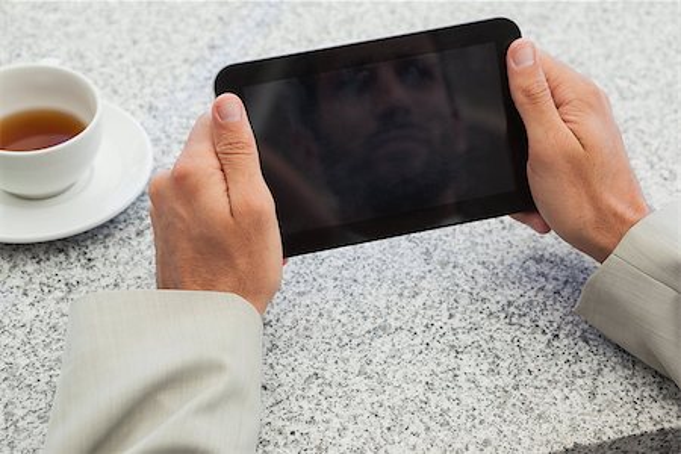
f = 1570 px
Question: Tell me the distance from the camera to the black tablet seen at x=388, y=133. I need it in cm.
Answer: 99cm

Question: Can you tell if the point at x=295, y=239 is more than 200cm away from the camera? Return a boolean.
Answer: False

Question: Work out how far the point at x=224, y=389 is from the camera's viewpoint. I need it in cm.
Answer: 90cm

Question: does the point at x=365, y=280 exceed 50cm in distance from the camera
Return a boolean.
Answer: True

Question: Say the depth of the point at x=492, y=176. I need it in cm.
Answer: 100cm

